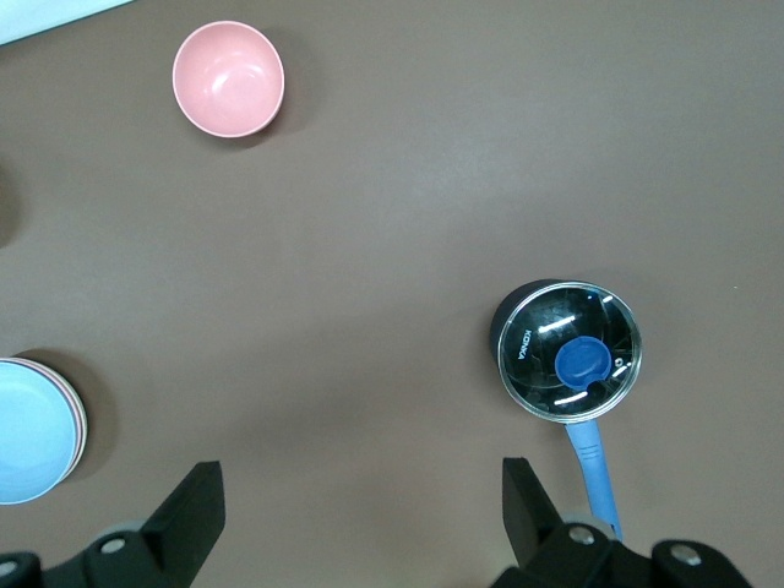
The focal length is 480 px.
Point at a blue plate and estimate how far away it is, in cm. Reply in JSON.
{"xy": [28, 430], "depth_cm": 65.3}
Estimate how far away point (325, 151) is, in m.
0.623
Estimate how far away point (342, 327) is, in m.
0.650
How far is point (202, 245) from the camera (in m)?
0.644
